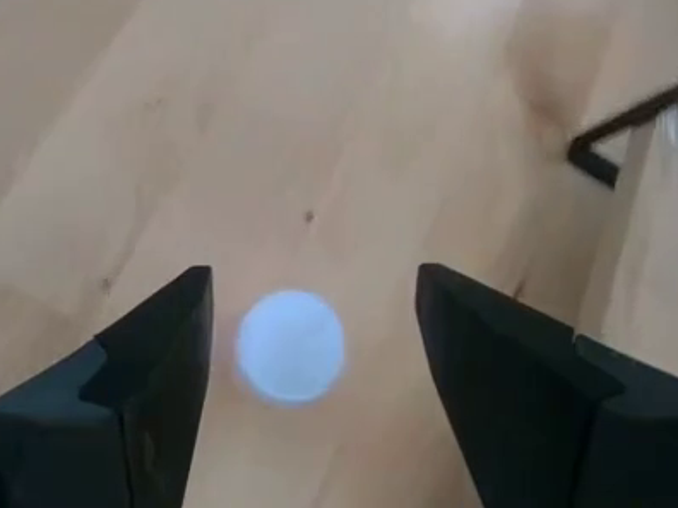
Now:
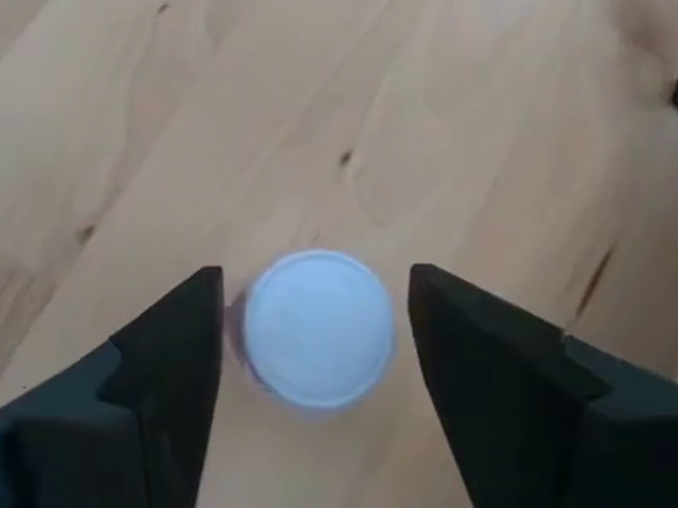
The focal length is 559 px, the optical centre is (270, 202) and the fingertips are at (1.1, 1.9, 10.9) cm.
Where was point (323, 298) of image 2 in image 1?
[292, 326]
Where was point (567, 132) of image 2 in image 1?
[485, 187]
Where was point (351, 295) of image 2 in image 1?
[315, 322]
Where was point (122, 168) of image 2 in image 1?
[133, 232]
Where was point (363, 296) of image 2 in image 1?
[324, 323]
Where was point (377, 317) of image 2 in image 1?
[328, 337]
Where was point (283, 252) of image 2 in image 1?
[263, 293]
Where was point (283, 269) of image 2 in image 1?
[263, 305]
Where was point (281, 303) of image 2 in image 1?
[261, 329]
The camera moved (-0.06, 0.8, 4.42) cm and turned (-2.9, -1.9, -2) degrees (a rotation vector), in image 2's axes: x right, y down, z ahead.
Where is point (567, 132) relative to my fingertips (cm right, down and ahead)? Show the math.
In image 1: (485, 187)
Lens distortion: small
With the camera's turn undone = (485, 187) rotated by (2.9, 1.9, 2) degrees = (508, 166)
Disparity in x = 508 − 567 = -59 px
Pixels from centre = 508 − 270 = 238 px
Depth = (focal length × move right − pixels from centre × move ahead) / disparity = (559 × (-0.06) − 238 × 4.42) / (-59) = (-33.54 − 1051.96) / (-59) = -1085.5 / (-59) = 18.4 cm
Right of the camera = (x − centre x) × depth / focal length = (567 − 270) × 18.4 / 559 = 9.8 cm
Down from the camera = (y − centre y) × depth / focal length = (132 − 202) × 18.4 / 559 = -2.3 cm
From the fingertips = (right, down, depth) − fingertips = (9.8, -2.3, 18.4) − (1.1, 1.9, 10.9) = (8.7, -4.2, 7.5) cm
Between the fingers? no
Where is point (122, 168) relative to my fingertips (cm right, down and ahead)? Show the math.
In image 1: (133, 232)
Lens distortion: small
With the camera's turn undone = (133, 232) rotated by (2.9, 1.9, 2) degrees = (152, 199)
Disparity in y = 199 − 168 = 31 px
Pixels from centre = 199 − 202 = -3 px
Depth = (focal length × move down − pixels from centre × move ahead) / disparity = (559 × 0.8 − (-3) × 4.42) / 31 = (447.2 − (-13.26)) / 31 = 460.46 / 31 = 14.9 cm
Right of the camera = (x − centre x) × depth / focal length = (122 − 270) × 14.9 / 559 = -3.9 cm
Down from the camera = (y − centre y) × depth / focal length = (168 − 202) × 14.9 / 559 = -0.9 cm
From the fingertips = (right, down, depth) − fingertips = (-3.9, -0.9, 14.9) − (1.1, 1.9, 10.9) = (-5.0, -2.8, 4.0) cm
Between the fingers? no
